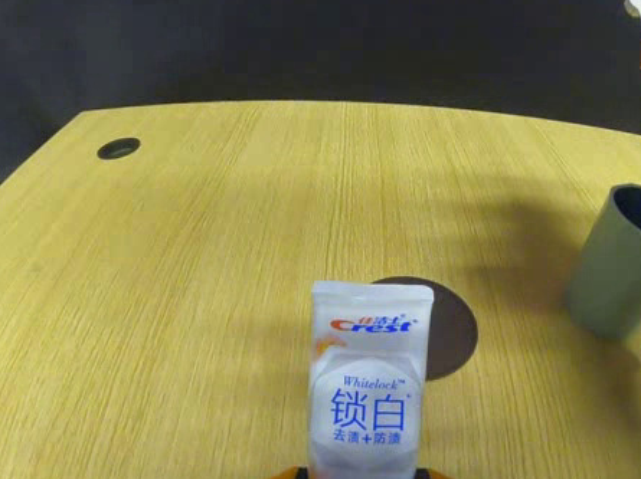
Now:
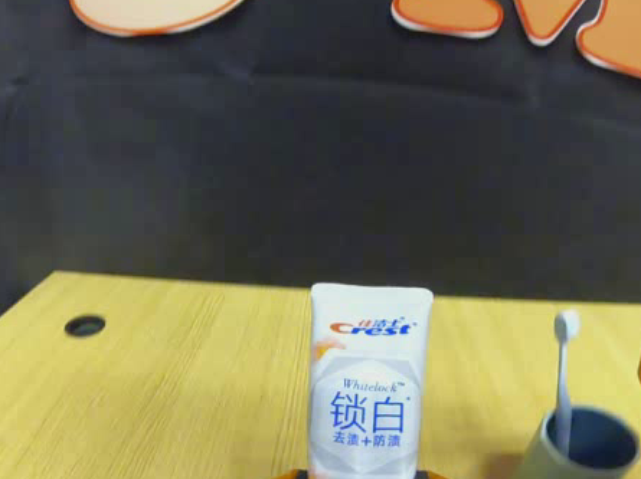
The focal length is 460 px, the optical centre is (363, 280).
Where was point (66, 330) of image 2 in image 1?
[99, 155]
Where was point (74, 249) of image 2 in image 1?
[102, 85]
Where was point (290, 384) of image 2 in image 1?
[336, 186]
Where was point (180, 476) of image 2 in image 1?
[230, 271]
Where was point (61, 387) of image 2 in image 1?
[97, 203]
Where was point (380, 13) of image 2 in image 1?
out of view
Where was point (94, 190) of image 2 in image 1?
[125, 25]
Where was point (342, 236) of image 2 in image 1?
[381, 54]
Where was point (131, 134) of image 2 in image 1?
out of view
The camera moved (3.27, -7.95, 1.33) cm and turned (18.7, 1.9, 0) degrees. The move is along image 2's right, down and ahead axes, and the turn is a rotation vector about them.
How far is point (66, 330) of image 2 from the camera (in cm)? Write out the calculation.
In image 1: (99, 155)
Lens distortion: too large to triangulate
Depth ≈ 50.9 cm
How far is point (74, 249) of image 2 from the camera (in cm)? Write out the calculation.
In image 1: (102, 85)
Lens distortion: too large to triangulate
Depth ≈ 58.0 cm
